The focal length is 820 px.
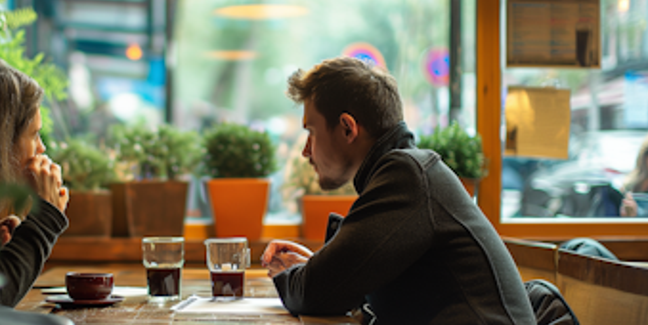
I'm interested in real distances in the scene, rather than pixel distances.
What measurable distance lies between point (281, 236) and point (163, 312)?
5.94ft

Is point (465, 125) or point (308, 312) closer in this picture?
point (308, 312)

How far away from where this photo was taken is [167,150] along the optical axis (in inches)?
135

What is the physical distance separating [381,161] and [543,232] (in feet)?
6.14

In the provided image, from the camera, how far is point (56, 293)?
215 cm

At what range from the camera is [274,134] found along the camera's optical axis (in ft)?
11.7

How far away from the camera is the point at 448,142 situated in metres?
3.47

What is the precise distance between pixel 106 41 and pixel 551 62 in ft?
12.4

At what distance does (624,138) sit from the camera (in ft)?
13.4

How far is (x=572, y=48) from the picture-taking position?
387cm

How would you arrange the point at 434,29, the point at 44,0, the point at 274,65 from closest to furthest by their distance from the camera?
the point at 44,0 → the point at 434,29 → the point at 274,65

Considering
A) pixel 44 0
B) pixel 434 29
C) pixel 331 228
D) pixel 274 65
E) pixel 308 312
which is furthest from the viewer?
pixel 274 65

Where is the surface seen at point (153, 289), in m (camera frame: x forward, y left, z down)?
(2.09, 0.44, 0.33)

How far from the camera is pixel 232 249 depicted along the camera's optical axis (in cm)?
206

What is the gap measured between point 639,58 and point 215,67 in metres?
6.93

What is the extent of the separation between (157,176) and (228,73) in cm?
716

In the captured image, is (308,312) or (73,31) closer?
(308,312)

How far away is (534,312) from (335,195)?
4.90ft

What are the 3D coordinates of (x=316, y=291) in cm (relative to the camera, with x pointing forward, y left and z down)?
(187, 2, 29)

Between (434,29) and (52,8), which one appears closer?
(52,8)

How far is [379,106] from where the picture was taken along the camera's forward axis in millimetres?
2254

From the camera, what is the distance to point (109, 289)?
2022 mm

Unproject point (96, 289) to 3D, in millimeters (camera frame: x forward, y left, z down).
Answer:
(1975, 558, 314)
